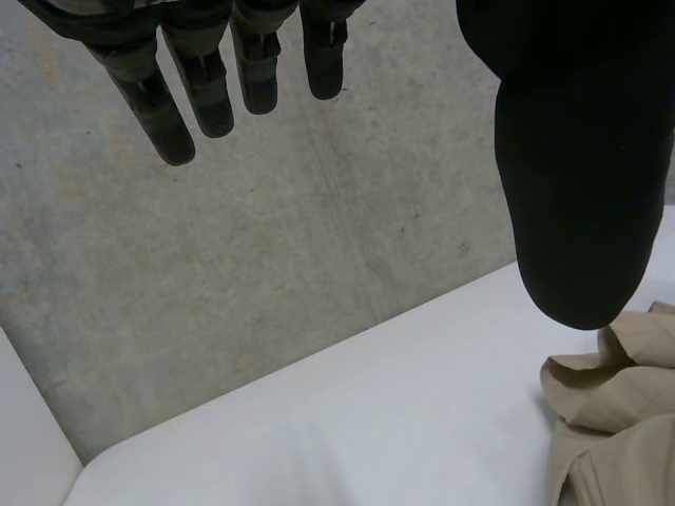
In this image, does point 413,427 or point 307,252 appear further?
point 307,252

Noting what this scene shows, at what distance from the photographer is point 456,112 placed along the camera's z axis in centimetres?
78.0

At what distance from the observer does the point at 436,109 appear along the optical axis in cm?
76.9

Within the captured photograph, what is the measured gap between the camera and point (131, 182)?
653 mm

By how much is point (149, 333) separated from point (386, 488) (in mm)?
474

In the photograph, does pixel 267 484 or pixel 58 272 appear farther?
pixel 58 272

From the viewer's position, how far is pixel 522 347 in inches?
21.74

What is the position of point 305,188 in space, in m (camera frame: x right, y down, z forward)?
(-0.058, -0.120, 0.727)

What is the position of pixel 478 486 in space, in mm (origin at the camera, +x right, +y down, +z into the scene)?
(127, 210, 373)

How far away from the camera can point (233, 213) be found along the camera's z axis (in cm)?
70.1

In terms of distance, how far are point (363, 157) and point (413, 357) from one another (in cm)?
36.0

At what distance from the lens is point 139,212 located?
66.2cm

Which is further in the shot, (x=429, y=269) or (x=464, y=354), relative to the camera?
(x=429, y=269)

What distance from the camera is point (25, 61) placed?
59.6 cm

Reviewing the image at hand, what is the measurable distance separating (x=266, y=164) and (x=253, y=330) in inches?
11.46

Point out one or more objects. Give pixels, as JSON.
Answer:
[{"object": "shorts", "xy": [617, 423]}]

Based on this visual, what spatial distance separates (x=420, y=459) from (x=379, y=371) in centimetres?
20.3

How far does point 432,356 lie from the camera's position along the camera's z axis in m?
0.61
